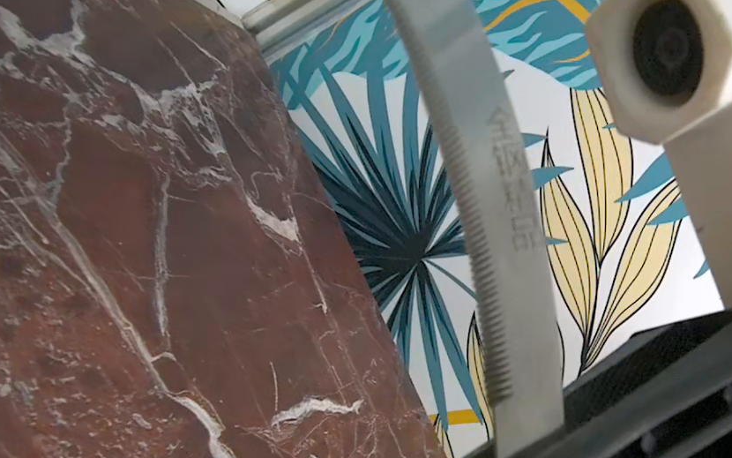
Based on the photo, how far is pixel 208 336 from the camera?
383mm

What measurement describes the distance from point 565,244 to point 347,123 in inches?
10.80

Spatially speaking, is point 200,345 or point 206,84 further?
point 206,84

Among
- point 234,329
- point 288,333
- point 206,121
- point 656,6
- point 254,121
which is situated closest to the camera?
point 656,6

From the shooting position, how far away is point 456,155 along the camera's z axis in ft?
0.303

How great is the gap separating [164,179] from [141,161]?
0.016 meters

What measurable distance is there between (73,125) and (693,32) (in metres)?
0.341

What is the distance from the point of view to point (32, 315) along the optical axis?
295mm

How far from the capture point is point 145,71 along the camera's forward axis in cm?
47.2

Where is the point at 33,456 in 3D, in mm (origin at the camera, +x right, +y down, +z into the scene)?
(-123, 85, 260)

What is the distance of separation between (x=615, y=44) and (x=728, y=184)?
0.127ft

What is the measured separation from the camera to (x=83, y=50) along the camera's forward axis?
42.3cm

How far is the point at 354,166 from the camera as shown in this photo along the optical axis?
28.29 inches

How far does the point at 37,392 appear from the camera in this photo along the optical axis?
0.910 feet

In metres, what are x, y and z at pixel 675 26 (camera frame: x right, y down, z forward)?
(0.061, -0.038, 0.115)

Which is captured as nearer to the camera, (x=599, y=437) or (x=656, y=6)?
(x=599, y=437)

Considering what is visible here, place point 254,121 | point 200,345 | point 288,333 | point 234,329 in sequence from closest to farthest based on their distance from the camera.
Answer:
point 200,345 → point 234,329 → point 288,333 → point 254,121

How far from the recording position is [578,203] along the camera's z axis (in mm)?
622

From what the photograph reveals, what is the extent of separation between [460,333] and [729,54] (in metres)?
0.583

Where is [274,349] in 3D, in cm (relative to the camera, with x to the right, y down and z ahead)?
(-5.9, 8.0, 43.7)

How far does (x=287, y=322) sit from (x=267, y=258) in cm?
5.0

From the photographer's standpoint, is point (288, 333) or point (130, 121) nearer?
point (130, 121)

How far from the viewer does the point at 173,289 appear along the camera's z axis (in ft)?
1.245
